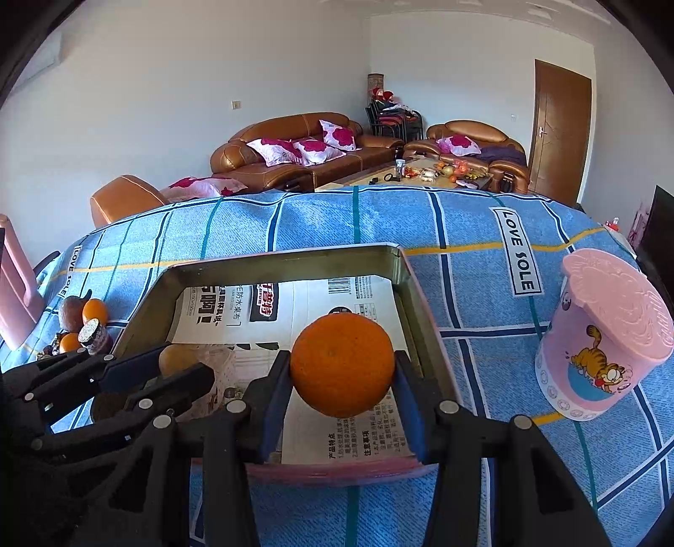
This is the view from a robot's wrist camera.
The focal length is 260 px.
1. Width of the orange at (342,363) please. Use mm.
approximately 43 millimeters
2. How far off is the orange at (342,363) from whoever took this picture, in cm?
approximately 9.6 centimeters
